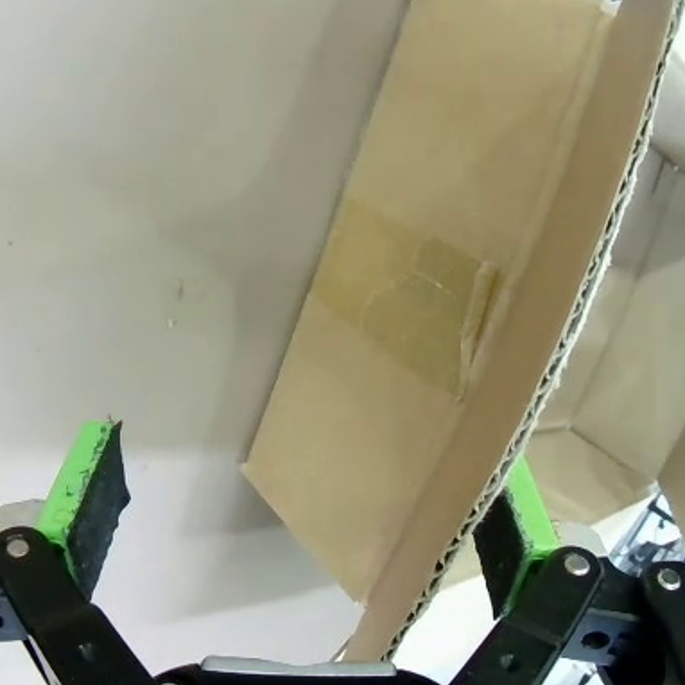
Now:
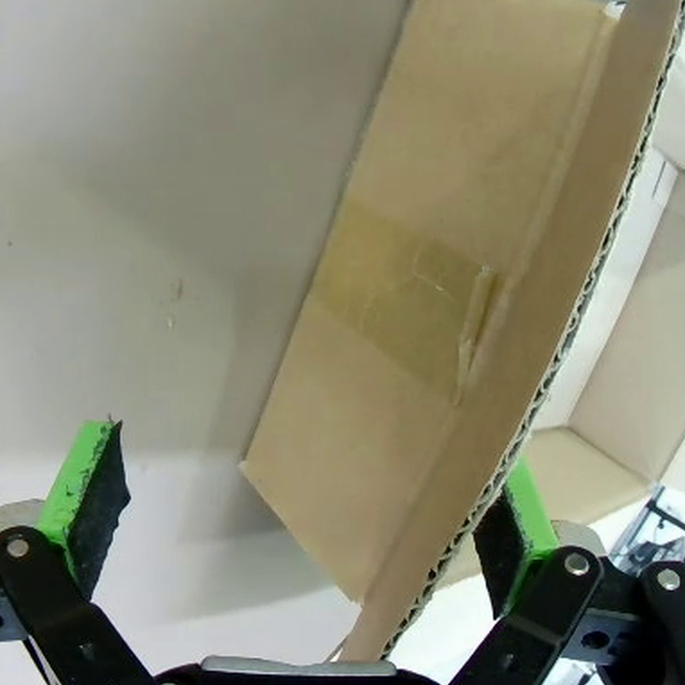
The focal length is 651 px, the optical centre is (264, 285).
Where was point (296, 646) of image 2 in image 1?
[297, 646]
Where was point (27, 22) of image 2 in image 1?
[28, 21]
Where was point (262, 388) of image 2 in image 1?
[263, 386]
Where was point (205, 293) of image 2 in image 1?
[205, 291]
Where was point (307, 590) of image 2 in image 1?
[308, 590]
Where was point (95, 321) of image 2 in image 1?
[96, 320]
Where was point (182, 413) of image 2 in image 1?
[182, 411]
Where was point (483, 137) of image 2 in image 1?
[482, 134]
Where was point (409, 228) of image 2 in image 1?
[409, 226]
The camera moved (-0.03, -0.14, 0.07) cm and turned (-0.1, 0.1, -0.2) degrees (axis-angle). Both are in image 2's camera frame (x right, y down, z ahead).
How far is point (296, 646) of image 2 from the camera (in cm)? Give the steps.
Same point in image 1: (297, 646)
Lens distortion: too large to triangulate
Depth by eye ≈ 44.9 cm
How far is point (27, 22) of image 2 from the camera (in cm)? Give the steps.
Same point in image 1: (28, 21)
Lens distortion: too large to triangulate
Depth by eye ≈ 19.4 cm
